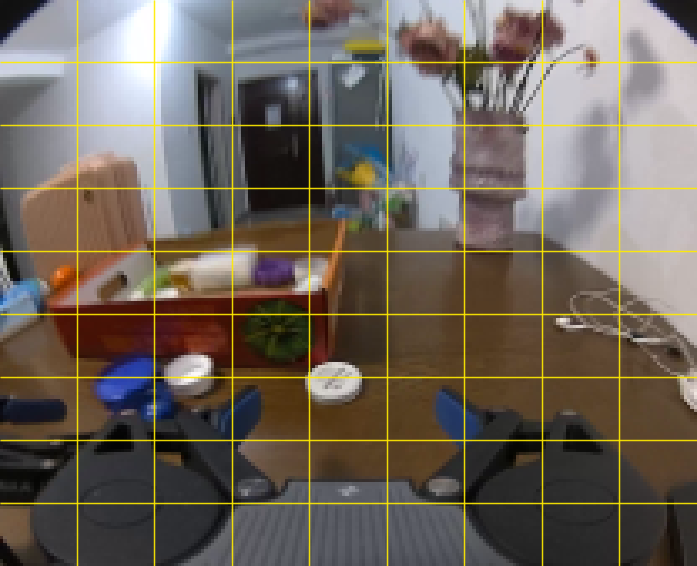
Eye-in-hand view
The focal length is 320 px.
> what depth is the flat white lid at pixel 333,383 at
Around 232 mm.
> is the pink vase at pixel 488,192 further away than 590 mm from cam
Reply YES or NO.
NO.
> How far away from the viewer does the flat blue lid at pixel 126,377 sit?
Around 232 mm.
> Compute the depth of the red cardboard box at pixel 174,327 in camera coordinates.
Around 244 mm.
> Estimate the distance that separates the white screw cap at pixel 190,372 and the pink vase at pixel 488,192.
Around 466 mm.
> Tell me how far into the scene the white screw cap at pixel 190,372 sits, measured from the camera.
Around 235 mm.
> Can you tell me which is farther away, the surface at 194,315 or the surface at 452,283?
The surface at 452,283.
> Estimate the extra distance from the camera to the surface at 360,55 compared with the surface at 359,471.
Around 2128 mm.
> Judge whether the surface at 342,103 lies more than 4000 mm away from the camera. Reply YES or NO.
NO.
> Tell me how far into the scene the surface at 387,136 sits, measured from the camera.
Around 2644 mm.
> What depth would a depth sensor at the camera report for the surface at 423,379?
Around 244 mm.
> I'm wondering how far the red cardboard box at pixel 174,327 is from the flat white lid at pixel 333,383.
Around 142 mm.
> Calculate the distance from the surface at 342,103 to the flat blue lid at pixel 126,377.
Around 2992 mm.
